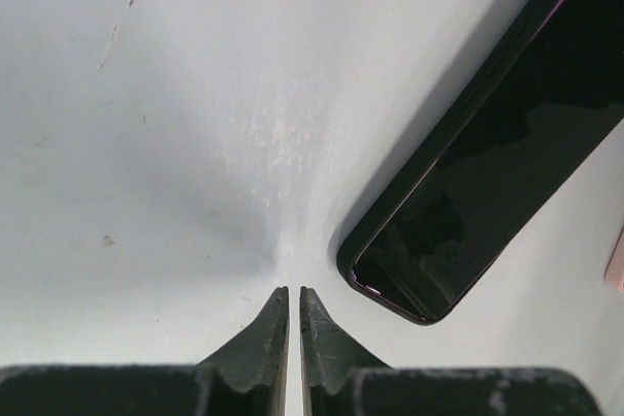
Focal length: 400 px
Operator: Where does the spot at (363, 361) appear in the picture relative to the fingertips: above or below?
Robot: below
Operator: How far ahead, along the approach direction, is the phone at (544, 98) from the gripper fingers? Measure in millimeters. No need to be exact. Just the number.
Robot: 67
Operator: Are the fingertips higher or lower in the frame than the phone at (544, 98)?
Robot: lower
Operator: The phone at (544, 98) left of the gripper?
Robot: no
